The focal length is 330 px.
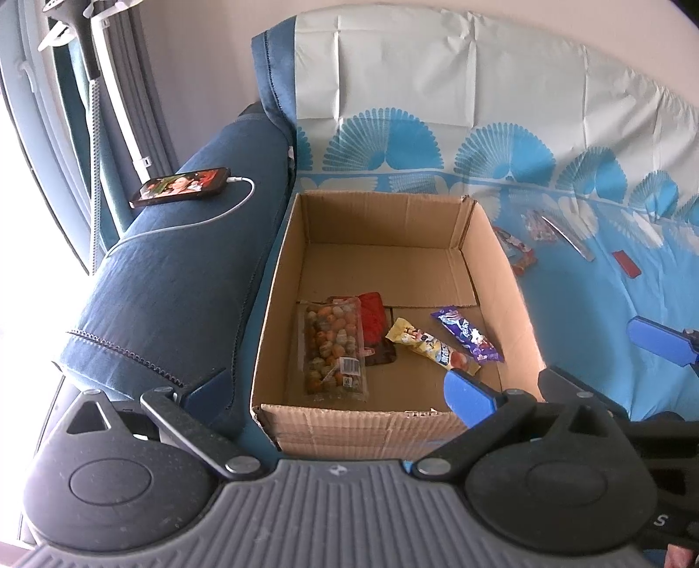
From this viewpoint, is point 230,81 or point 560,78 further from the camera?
point 230,81

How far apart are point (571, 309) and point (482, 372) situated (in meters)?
0.254

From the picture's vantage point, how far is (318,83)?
2.010 ft

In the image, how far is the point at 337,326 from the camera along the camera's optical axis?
1.325ft

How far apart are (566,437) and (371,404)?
0.317 meters

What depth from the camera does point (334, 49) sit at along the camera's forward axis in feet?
1.861

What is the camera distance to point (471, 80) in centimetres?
57.8

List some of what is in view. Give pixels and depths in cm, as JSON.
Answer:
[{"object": "purple bar", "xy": [470, 336], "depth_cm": 38.8}, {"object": "cardboard box", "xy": [393, 279], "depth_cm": 49.4}, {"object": "yellow bar", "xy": [430, 344], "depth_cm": 37.9}]

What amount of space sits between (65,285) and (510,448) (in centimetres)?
127.8

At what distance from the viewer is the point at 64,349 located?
250 mm

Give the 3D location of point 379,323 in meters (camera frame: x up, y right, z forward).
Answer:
(-0.042, 0.051, 0.429)

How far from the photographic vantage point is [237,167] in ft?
1.704

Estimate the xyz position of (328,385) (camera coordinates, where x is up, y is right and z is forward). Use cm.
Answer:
(-10.7, -1.4, 36.2)

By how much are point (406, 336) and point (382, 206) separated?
212mm

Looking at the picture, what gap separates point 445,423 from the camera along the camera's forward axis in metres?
0.258

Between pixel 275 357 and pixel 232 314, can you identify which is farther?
pixel 232 314

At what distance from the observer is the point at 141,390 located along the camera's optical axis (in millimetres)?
255
